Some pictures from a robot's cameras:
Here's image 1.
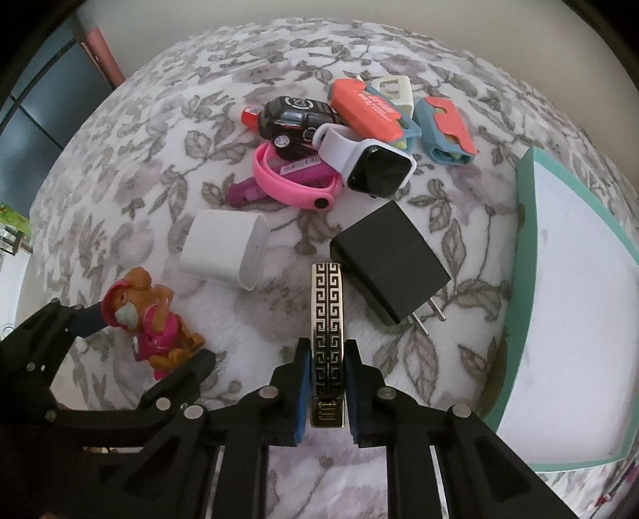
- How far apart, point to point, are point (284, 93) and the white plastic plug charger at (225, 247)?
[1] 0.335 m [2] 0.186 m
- 2
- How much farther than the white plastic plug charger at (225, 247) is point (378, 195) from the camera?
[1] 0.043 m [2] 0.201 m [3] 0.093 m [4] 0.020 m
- 4
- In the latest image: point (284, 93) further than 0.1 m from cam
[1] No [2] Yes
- 2
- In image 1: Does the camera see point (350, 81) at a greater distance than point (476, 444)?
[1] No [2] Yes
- 2
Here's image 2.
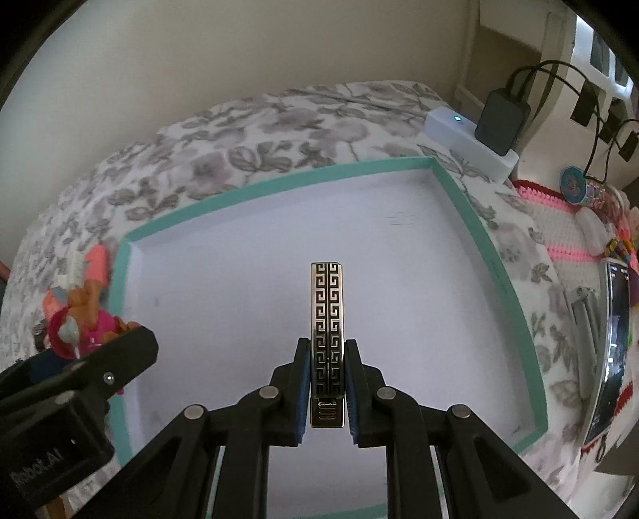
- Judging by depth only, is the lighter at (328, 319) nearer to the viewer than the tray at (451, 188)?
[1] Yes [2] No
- 1
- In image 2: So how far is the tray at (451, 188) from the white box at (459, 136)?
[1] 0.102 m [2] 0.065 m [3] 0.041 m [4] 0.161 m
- 1
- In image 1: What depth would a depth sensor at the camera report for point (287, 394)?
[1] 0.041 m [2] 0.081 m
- 2
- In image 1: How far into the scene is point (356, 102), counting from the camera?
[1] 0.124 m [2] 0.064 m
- 1
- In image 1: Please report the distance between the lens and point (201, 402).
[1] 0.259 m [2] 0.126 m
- 2
